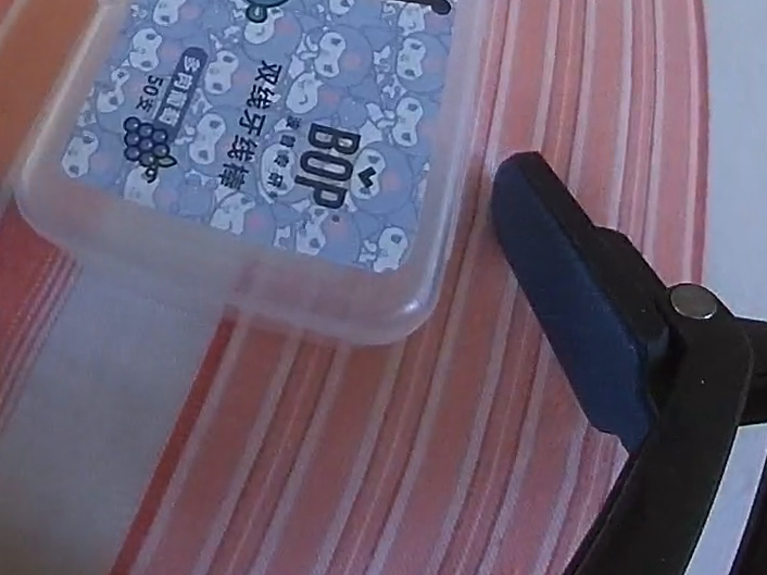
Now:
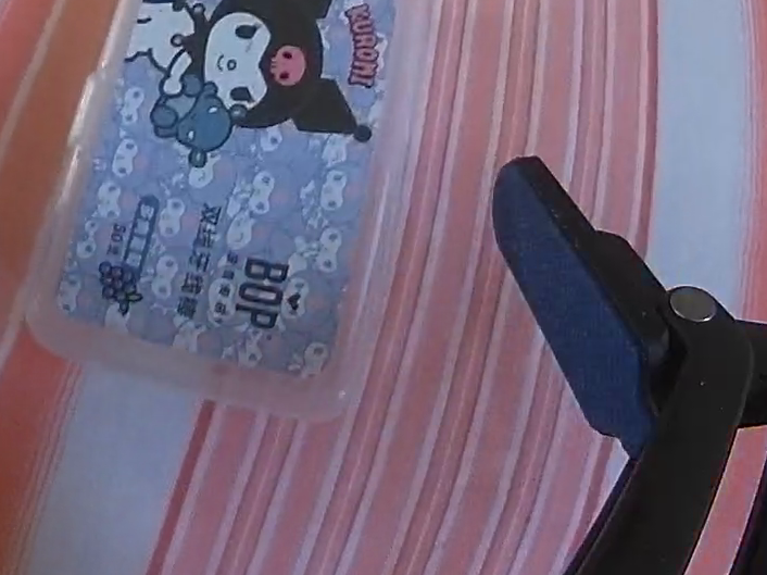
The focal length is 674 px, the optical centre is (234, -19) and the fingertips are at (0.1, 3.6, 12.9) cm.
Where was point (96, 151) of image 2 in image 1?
out of view
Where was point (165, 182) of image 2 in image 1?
[216, 34]
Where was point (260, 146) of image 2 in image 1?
[329, 7]
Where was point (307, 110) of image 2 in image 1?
out of view
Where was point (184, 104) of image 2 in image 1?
out of view
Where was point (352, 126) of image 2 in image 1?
out of view
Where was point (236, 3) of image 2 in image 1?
out of view
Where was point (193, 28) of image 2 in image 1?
out of view
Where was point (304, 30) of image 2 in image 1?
out of view
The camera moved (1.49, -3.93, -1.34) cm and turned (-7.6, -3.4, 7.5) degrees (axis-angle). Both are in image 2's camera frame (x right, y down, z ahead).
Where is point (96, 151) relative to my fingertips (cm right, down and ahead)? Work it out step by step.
In image 1: out of view, so can't triangulate
Depth by eye ≈ 11.6 cm
Right of the camera = (x - centre x) · depth / focal length = (96 - 234) · 11.6 / 674 = -2.4 cm
Down from the camera = (y - centre y) · depth / focal length = (151 - (-19)) · 11.6 / 674 = 2.9 cm
From the fingertips = (right, down, depth) - fingertips = (-2.4, 2.9, 11.6) - (0.1, 3.6, 12.9) = (-2.5, -0.7, -1.3) cm
If I closed now, would that point be between the fingertips? maybe
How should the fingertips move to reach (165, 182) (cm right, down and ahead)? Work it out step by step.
In image 1: (216, 34)
Lens distortion: small
With the camera's turn undone = (216, 34) rotated by (7.6, 3.4, -7.5) degrees = (257, -56)
Disparity in y = -56 - 182 = -238 px
Pixels from centre = -56 - (-19) = -37 px
Depth = (focal length · move down - pixels from centre · move ahead) / disparity = (674 · (-3.93) - (-37) · (-1.34)) / (-238) = (-2648.82 - 49.58) / (-238) = -2698.4 / (-238) = 11.3 cm
Right of the camera = (x - centre x) · depth / focal length = (165 - 234) · 11.3 / 674 = -1.2 cm
Down from the camera = (y - centre y) · depth / focal length = (182 - (-19)) · 11.3 / 674 = 3.4 cm
From the fingertips = (right, down, depth) - fingertips = (-1.2, 3.4, 11.3) - (0.1, 3.6, 12.9) = (-1.3, -0.2, -1.6) cm
If I closed now, would that point be between the fingertips? yes
